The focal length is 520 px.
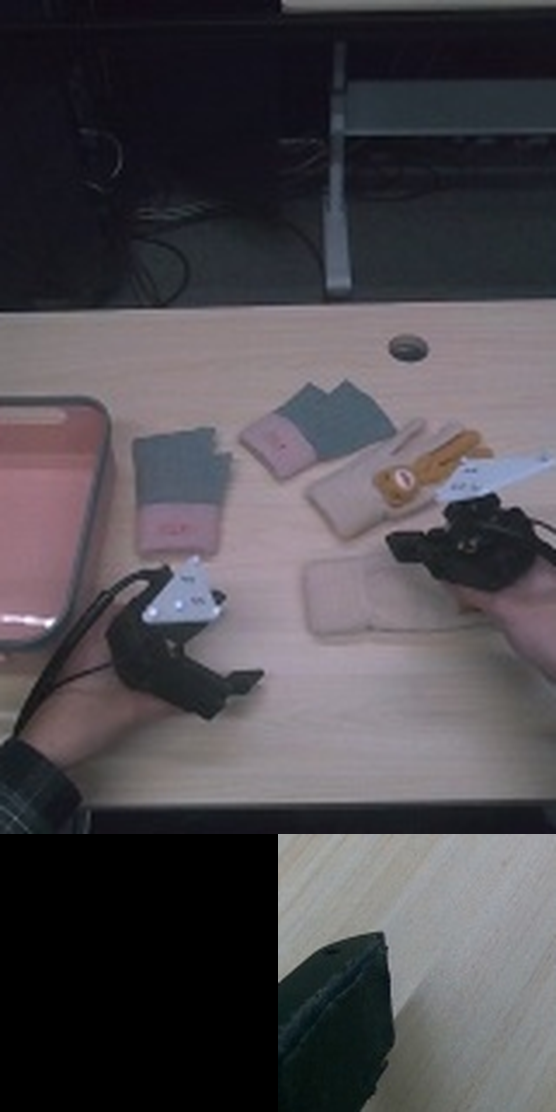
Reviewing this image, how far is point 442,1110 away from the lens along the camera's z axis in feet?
0.325

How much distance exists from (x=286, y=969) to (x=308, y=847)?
0.032 m

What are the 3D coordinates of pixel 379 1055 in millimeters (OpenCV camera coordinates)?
(-5, 13, 88)

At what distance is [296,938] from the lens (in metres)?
0.121

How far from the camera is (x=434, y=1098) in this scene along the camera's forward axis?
0.100 m

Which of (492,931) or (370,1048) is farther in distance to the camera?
(492,931)

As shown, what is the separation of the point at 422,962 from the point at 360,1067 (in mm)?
35

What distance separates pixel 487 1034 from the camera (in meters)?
0.103

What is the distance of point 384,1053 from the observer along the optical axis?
9.1cm

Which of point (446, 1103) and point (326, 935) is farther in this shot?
point (326, 935)

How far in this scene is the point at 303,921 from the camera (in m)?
0.122

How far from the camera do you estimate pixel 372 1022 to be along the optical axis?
0.281 feet

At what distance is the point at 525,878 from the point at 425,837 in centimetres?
2.7

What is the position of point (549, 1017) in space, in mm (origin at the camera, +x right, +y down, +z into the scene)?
(26, 9, 101)

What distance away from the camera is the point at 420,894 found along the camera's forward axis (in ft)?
0.390

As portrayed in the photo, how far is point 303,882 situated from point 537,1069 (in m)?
0.068

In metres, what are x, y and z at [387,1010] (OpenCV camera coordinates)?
(-0.004, 0.006, 0.090)

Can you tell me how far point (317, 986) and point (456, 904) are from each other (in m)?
0.048

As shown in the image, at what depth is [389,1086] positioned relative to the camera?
103 millimetres
